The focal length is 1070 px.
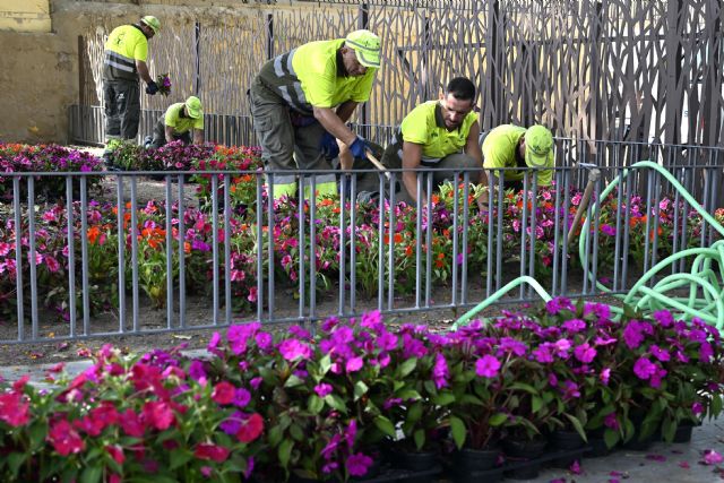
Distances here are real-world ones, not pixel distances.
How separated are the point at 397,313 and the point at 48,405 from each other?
3416mm

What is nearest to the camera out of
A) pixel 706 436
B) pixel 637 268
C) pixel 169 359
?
pixel 169 359

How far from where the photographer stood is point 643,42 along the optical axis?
987 cm

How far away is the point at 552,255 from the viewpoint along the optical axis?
268 inches

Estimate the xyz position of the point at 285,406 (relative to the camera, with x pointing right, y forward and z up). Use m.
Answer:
(-0.21, 3.00, -0.46)

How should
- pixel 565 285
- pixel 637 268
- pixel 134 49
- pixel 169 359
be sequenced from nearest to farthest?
pixel 169 359
pixel 565 285
pixel 637 268
pixel 134 49

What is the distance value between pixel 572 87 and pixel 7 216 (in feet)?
18.8

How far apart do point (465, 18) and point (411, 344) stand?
32.4 ft

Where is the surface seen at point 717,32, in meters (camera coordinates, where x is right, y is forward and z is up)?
(3.07, 9.22, 1.80)

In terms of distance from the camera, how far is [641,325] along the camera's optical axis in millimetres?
3654

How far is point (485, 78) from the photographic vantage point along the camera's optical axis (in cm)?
1179

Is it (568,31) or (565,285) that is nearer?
(565,285)

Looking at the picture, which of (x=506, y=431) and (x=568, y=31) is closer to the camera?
(x=506, y=431)

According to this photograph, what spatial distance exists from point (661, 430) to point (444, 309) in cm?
250

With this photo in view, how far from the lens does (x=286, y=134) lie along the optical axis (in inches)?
328

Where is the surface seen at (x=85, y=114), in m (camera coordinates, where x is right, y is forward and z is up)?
(-5.53, 21.38, 2.53)

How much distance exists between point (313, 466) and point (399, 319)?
3.08 meters

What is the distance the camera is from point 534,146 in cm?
753

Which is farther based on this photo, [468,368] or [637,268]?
[637,268]

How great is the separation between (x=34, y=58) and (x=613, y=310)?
18927mm

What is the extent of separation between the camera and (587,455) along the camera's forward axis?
365 cm

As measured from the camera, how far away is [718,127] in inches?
364

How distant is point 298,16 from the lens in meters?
25.0
